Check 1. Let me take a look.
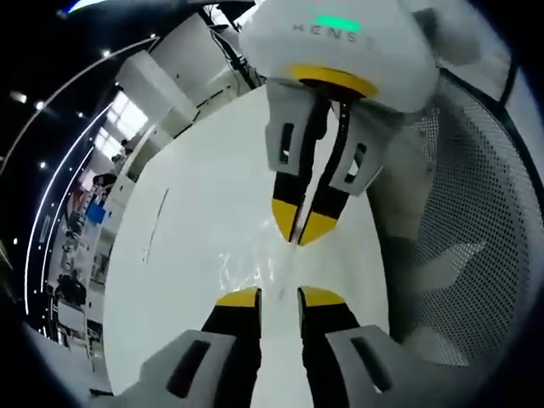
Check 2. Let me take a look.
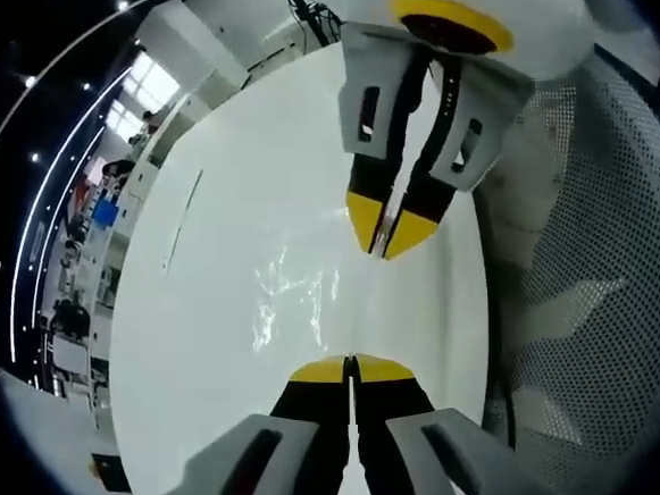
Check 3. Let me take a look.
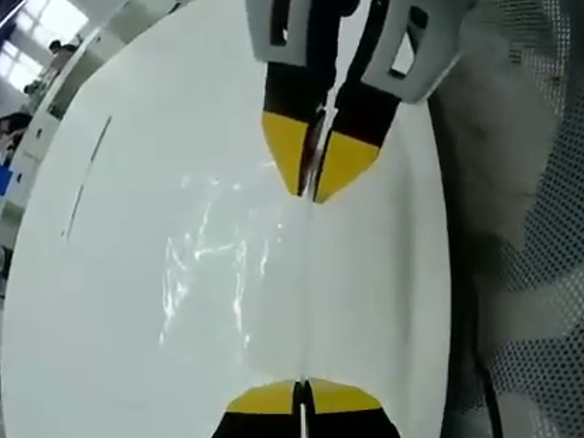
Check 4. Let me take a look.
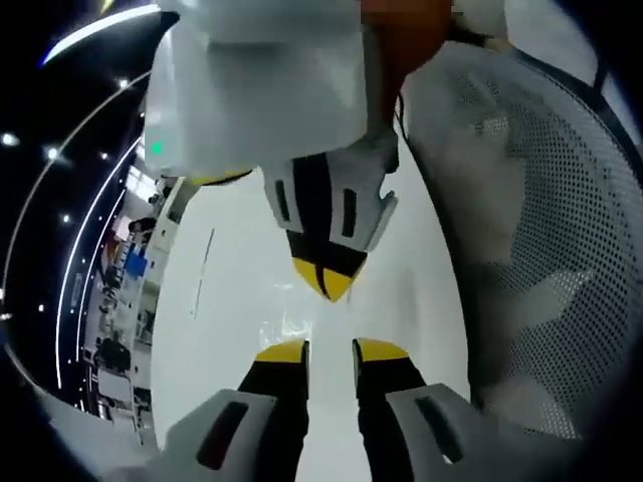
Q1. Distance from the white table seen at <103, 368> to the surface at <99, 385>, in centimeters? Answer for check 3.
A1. It comes to 2.8 cm.

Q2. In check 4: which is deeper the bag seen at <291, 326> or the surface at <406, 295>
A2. The more distant is the bag seen at <291, 326>.

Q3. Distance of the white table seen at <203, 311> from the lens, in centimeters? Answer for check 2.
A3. Depth: 34.8 cm.

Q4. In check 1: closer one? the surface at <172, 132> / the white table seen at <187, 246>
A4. The white table seen at <187, 246> is closer.

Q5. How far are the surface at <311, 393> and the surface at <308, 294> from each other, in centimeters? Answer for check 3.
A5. That's roughly 12.3 cm.

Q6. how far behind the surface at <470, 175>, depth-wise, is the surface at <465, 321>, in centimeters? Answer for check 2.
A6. My estimate is 8.1 cm.

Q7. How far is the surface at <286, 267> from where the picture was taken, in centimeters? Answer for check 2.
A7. The surface at <286, 267> sits about 29.6 cm away.

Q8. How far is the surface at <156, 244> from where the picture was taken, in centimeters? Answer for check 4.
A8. 187.6 cm, roughly.

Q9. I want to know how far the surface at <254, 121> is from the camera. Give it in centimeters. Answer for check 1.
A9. I'd estimate 49.7 cm.

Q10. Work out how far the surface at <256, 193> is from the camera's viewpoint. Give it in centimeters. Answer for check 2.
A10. 39.1 cm, roughly.

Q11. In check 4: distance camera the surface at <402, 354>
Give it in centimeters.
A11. Roughly 7.9 cm.

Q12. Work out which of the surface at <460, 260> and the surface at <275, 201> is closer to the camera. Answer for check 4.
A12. That's the surface at <275, 201>.

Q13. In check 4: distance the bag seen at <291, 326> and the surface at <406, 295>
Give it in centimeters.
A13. It comes to 16.1 cm.

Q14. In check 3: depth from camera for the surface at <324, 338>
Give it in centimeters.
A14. Estimated at 19.5 cm.

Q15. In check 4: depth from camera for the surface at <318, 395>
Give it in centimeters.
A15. I'd say 20.7 cm.

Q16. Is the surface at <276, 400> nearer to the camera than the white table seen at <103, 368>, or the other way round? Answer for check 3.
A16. Going with the surface at <276, 400>.

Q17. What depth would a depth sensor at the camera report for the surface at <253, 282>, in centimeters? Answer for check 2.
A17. Depth: 31.4 cm.

